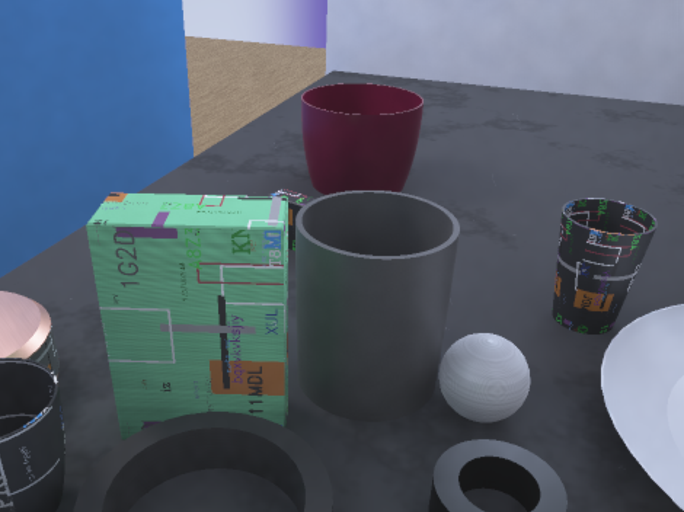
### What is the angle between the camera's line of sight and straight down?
About 62 deg

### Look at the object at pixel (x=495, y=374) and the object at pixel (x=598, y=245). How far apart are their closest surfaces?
About 7.9 cm

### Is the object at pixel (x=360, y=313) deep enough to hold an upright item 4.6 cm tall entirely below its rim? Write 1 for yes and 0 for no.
1

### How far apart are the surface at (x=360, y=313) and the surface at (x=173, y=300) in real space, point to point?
About 8.1 cm

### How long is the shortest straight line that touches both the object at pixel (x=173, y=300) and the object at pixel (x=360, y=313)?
About 0.8 cm

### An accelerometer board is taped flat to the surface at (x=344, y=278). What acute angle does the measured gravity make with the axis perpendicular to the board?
About 90 deg

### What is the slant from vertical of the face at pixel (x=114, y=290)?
About 0 deg

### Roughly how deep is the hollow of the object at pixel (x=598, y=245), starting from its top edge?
About 6.3 cm

